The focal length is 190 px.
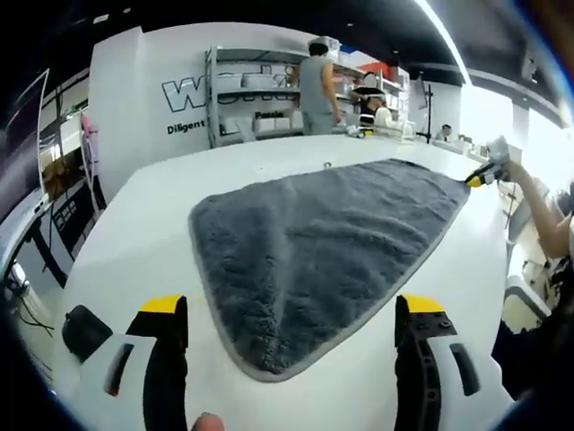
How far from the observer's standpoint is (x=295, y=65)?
2.44 m

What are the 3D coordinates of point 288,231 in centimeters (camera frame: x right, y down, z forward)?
(-0.3, 1.9, 24.1)

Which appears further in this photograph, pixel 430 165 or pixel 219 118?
pixel 219 118

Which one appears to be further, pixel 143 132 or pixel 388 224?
pixel 143 132

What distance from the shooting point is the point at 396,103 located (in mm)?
3420

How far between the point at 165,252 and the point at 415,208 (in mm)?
399

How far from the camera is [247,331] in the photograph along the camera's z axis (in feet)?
0.41

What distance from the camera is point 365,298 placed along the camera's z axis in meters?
0.15

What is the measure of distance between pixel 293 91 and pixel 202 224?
8.455 ft

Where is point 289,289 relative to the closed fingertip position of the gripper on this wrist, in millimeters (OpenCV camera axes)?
(2, 15, 39)

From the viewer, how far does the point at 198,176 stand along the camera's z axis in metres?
0.50

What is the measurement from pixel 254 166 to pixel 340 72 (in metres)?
3.50

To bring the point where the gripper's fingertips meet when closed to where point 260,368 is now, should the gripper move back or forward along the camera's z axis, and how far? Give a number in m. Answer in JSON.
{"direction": "back", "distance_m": 0.025}

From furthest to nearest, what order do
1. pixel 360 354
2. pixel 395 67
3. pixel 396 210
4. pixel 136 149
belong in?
pixel 395 67 → pixel 136 149 → pixel 396 210 → pixel 360 354

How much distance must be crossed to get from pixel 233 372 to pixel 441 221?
35.1 centimetres

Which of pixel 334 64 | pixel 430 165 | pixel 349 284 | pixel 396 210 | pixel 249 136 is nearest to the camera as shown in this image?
pixel 349 284

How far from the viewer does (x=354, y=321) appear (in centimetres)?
13.2

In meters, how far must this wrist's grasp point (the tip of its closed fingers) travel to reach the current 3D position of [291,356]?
0.05

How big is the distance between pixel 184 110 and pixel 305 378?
278.2 cm

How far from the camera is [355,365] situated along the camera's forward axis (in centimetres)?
10.0

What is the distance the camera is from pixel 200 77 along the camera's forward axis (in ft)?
6.07

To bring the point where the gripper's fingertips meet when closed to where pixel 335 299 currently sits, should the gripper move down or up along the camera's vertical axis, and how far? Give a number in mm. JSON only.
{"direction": "down", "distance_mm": 22}

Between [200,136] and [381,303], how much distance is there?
8.971ft

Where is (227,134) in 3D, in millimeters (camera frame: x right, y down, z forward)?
(-805, -1046, 2189)

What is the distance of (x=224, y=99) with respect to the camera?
2178 mm

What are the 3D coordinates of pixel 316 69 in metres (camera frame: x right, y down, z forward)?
(0.278, -1.579, 1.600)
